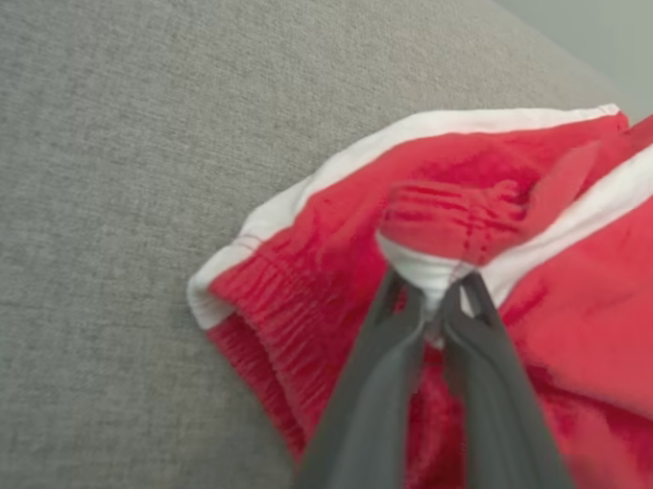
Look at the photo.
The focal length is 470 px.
**Question:** From where this photo was taken, how far away is the surface at (17, 241)?
**Answer:** about 5.0 in

**Question:** Estimate depth: the surface at (56, 74).
**Answer:** about 5.8 in

**Question:** Need depth of the surface at (433, 20) from the camera.
**Answer:** about 10.4 in

**Question:** Say which is more distant from the camera: the surface at (582, 39) or the surface at (168, 270).
**Answer:** the surface at (582, 39)

**Question:** Work out how far the surface at (43, 110) is from the camera's viewpoint.
**Answer:** about 5.6 in

**Question:** Compute the norm of the vector from the surface at (43, 110) to the surface at (330, 137).
**Answer:** about 3.5 in

**Question:** Depth to the surface at (330, 137), please.
**Answer:** about 7.2 in

